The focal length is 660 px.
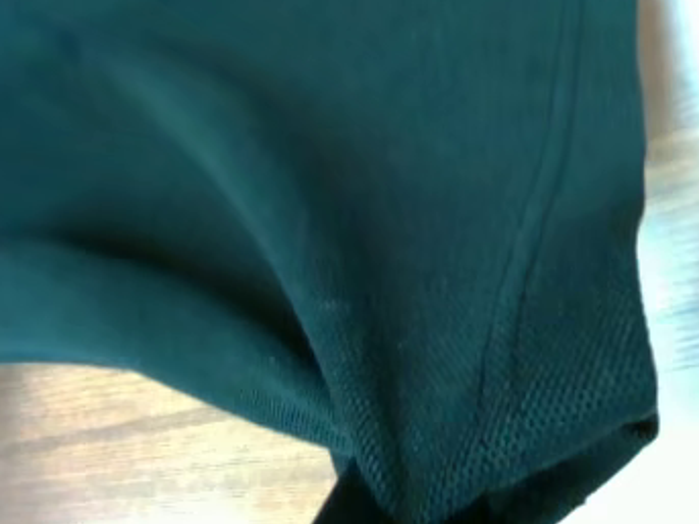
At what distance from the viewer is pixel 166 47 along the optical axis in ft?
1.20

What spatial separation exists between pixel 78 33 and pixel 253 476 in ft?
0.95

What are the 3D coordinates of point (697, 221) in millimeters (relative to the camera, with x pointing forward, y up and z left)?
(270, 17, -149)

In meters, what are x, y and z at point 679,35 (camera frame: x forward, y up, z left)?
(0.257, 0.093, -0.136)

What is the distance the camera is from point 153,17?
0.37 m

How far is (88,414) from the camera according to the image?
488 millimetres

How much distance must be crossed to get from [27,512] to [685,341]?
0.51m

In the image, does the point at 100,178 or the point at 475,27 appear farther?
the point at 100,178

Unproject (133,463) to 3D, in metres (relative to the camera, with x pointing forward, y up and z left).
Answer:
(0.477, -0.139, 0.148)

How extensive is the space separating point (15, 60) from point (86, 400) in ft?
0.77

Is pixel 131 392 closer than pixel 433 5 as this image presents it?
No

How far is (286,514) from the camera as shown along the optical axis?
420 millimetres

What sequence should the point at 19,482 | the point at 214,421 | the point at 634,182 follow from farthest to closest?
the point at 19,482, the point at 214,421, the point at 634,182

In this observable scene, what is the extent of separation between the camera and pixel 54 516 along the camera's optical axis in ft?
1.76

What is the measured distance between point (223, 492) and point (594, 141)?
1.059 feet

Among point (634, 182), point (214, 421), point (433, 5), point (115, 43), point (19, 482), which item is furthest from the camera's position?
point (19, 482)

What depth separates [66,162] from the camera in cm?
41.4

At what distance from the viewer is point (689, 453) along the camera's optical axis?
0.963 ft

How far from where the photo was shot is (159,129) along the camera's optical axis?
1.222 ft

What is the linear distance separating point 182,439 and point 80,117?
0.21 metres

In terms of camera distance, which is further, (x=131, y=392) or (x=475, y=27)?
(x=131, y=392)

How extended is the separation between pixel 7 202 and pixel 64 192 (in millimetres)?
50

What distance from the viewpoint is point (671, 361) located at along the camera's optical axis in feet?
0.95
